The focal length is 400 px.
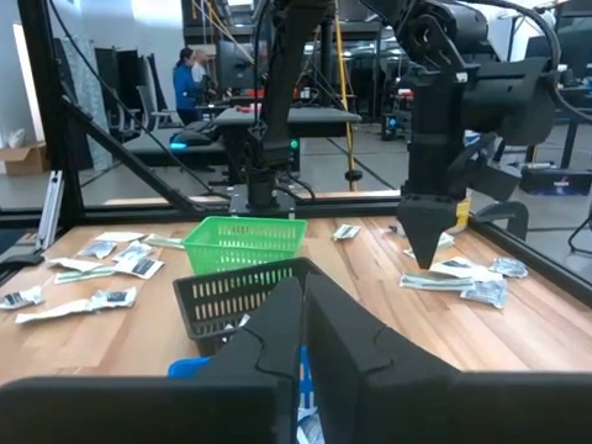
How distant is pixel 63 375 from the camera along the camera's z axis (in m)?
0.351

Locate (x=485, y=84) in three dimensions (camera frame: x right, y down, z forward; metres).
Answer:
(0.180, -0.131, 0.394)

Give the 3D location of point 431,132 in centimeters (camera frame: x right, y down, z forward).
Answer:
(14.2, -9.5, 43.5)

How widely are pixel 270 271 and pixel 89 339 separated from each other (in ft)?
0.675

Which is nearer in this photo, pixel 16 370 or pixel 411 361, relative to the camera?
pixel 411 361

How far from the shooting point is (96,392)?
33 millimetres

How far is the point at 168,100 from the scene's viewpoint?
12.406 feet

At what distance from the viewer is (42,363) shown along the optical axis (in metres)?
0.365

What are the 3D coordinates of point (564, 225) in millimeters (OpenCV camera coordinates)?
(1623, 19, 2529)

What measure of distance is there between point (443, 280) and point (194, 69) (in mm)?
3249

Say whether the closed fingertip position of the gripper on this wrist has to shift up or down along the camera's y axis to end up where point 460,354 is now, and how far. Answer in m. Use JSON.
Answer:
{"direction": "down", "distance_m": 0.108}

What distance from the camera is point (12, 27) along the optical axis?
11.998ft

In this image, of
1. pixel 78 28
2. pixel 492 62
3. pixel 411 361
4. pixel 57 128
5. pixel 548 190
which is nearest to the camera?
pixel 411 361

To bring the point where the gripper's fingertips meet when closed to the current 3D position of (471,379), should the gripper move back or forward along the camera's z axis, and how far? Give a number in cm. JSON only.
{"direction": "back", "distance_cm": 7.2}

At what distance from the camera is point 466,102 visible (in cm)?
40.3

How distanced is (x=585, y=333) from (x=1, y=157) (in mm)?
4540

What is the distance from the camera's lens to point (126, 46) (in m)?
3.711

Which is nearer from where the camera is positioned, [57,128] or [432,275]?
[432,275]

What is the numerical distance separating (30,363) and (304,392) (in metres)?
0.268

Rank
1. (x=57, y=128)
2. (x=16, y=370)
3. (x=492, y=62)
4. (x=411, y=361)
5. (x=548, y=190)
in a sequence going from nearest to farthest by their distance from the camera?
(x=411, y=361) → (x=16, y=370) → (x=492, y=62) → (x=57, y=128) → (x=548, y=190)

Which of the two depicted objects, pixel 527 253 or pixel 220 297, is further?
pixel 527 253

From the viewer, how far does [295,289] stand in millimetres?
93

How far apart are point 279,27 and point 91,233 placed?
0.476 m

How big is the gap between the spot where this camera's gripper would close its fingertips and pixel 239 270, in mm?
336

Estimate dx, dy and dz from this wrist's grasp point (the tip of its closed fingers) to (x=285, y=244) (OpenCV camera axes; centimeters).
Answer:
(-1.9, 1.5, 48.1)

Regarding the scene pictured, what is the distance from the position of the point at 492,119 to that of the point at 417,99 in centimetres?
8.1

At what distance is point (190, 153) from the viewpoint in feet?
3.466
